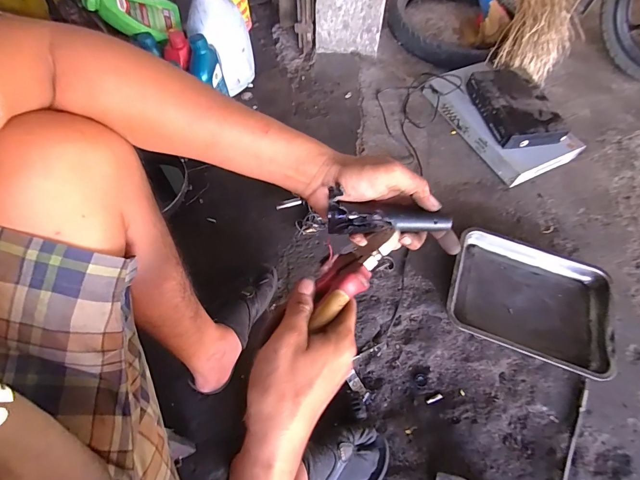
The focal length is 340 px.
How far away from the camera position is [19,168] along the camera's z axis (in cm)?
26.3

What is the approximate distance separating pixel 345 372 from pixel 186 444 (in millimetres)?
478

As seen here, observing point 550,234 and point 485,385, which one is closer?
point 485,385

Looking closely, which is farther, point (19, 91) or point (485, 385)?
point (485, 385)

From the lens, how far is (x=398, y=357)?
2.431ft

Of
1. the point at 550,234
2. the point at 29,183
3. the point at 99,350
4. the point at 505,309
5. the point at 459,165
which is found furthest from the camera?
the point at 459,165

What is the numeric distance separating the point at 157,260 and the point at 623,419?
0.900m

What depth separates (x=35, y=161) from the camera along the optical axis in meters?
0.268

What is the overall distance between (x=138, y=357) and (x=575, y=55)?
1.659 meters

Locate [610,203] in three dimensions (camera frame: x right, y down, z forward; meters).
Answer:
(0.796, -0.101, 0.938)

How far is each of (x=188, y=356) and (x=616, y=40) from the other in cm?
161.9

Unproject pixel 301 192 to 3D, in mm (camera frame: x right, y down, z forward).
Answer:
(-20, -52, 372)

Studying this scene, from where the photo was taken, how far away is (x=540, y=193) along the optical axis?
0.950 metres

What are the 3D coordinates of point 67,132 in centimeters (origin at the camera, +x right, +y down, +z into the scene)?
(-21.1, -8.9, 28.5)

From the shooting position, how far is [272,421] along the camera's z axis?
0.800 feet

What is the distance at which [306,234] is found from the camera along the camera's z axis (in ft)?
2.766

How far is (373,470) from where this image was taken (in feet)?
2.016

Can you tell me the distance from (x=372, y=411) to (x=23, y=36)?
2.419 feet

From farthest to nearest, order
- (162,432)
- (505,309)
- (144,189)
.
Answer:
(505,309)
(162,432)
(144,189)

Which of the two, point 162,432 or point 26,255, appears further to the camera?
point 162,432

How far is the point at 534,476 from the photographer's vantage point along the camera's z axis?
63.3 centimetres

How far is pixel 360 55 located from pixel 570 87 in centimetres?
73.3

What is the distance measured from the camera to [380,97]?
1.098 m
